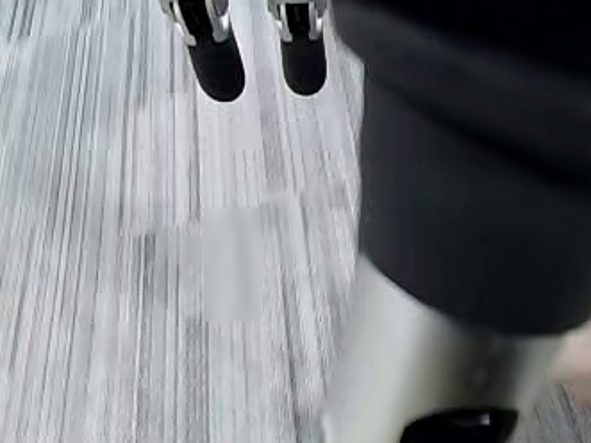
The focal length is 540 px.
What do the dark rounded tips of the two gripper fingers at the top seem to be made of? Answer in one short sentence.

They seem to be made of black rubber or plastic.

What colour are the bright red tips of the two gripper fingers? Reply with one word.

Black

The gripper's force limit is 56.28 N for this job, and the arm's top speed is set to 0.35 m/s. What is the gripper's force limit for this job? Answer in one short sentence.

The gripper's force limit is 56.28 N.

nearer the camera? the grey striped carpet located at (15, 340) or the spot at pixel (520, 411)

spot at pixel (520, 411)

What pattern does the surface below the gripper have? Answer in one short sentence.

It has thin, uneven streaks running lengthwise.

